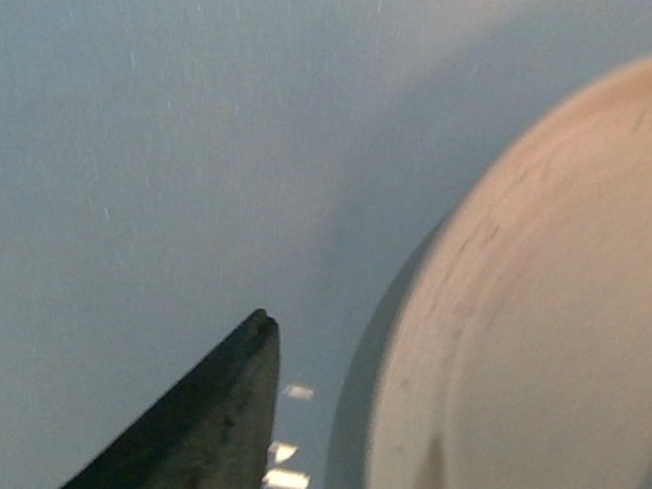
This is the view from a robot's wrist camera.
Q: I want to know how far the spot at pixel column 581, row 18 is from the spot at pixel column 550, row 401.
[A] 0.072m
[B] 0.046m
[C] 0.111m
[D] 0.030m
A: C
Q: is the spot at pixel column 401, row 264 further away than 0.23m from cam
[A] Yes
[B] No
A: B
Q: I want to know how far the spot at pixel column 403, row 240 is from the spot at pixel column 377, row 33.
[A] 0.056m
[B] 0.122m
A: A
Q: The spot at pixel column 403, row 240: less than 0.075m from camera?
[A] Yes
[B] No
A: B
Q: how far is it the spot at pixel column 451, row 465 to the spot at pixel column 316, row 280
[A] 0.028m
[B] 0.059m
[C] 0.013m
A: B
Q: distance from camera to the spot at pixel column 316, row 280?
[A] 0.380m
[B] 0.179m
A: B
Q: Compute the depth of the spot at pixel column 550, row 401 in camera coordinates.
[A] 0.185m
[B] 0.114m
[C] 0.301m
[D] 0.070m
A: A
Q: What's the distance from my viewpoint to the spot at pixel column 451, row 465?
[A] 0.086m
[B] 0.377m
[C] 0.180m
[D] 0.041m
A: C
